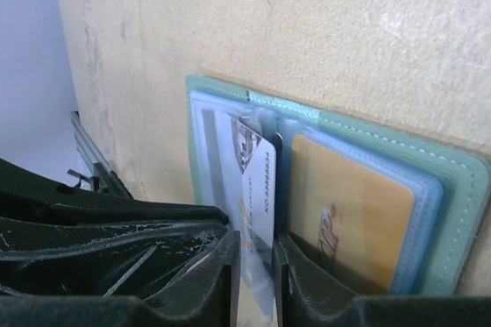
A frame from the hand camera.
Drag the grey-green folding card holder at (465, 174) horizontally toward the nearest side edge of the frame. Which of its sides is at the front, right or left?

right

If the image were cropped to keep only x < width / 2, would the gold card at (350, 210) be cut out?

yes

